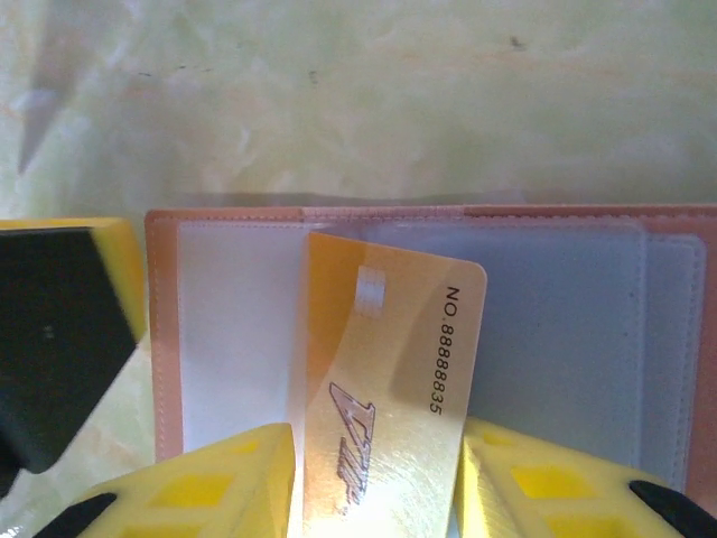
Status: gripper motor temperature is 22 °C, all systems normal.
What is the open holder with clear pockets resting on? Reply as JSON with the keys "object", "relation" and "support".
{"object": "open holder with clear pockets", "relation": "on", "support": "marbled surface"}
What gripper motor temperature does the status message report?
The status message reports a gripper motor temperature of 22 °C.
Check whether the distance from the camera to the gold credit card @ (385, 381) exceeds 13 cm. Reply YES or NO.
NO.
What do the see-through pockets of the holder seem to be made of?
They seem to be made of clear, flexible plastic.
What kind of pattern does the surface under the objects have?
It has a marbled pattern in pale green and cream tones.
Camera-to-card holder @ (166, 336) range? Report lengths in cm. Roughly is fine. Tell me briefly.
Around 15 cm.
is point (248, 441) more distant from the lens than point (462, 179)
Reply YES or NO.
NO.
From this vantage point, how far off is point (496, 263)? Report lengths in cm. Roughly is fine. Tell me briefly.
Roughly 10 cm from the viewpoint.
